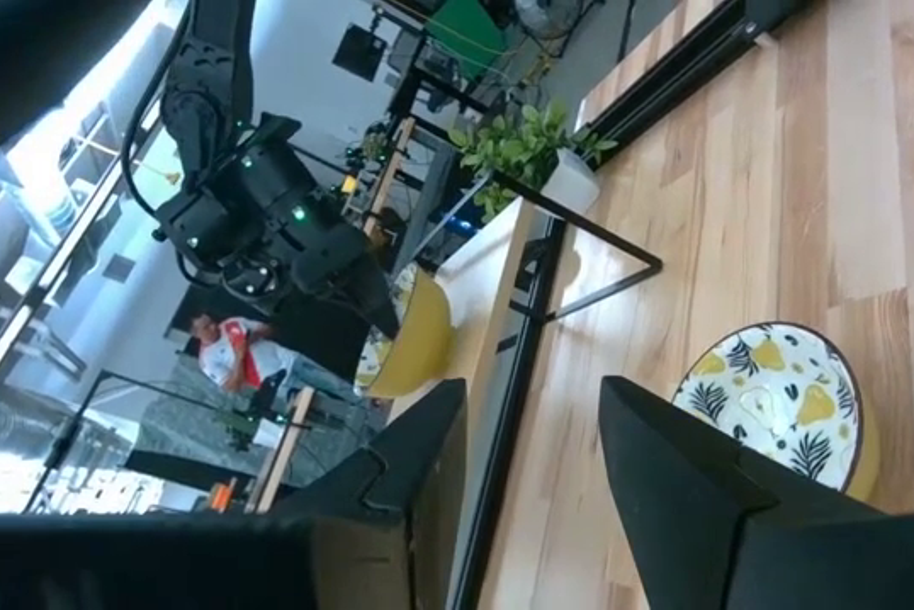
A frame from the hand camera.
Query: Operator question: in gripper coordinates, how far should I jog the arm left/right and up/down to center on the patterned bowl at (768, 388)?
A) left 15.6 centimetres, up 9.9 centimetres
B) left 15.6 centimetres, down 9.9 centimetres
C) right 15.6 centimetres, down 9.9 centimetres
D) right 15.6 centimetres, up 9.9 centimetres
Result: C) right 15.6 centimetres, down 9.9 centimetres
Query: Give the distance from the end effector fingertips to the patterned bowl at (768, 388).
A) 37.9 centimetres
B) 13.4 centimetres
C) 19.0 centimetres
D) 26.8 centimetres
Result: D) 26.8 centimetres
